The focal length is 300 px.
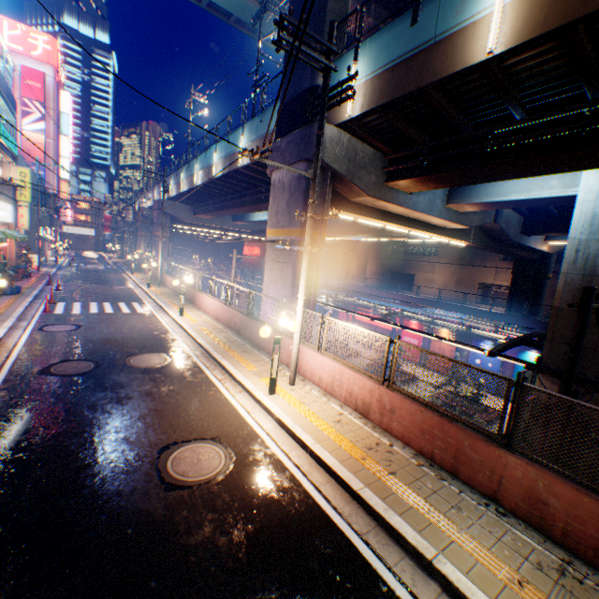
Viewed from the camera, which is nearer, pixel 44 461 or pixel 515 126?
pixel 44 461

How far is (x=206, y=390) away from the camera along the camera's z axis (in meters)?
8.63

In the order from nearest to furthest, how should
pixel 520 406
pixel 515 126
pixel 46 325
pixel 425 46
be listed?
pixel 520 406
pixel 425 46
pixel 515 126
pixel 46 325

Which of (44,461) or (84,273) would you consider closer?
(44,461)

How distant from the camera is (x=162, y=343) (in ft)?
40.4

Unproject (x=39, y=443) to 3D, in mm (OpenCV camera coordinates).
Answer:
(-4996, 2764, 5762)

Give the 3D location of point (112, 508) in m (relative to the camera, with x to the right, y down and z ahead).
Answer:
(-2.83, 3.18, 4.55)

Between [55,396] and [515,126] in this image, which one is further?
[515,126]

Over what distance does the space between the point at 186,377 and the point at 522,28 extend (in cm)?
1254

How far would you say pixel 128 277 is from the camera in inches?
1259

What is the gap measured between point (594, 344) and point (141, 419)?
54.6 ft

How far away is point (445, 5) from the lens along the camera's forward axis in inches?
331

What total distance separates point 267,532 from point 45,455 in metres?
4.33

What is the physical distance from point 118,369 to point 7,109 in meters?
22.5

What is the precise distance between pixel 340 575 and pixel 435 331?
29.5 m

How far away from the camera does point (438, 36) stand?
28.2 feet

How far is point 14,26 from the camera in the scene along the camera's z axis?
43156 mm

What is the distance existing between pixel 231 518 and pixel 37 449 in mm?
4003

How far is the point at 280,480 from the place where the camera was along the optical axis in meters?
5.50

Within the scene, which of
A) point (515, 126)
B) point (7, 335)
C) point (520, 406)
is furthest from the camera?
point (7, 335)

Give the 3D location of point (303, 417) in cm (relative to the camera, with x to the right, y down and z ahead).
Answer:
(10, 291, 735)

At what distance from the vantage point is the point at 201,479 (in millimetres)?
5309

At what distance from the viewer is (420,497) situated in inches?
204
